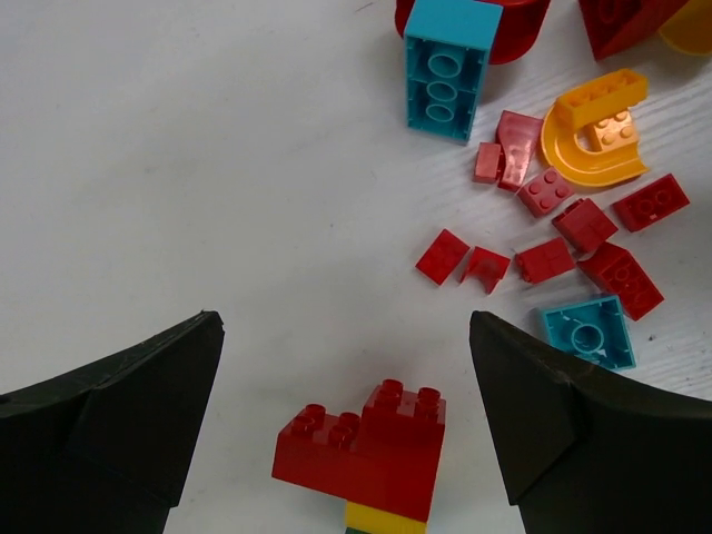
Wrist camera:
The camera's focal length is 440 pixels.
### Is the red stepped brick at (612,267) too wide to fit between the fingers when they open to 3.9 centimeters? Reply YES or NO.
NO

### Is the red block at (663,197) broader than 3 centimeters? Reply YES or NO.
NO

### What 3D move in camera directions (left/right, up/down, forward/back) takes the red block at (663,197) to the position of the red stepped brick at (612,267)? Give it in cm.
2.3 centimeters left, 3.1 centimeters down and 0.1 centimeters back

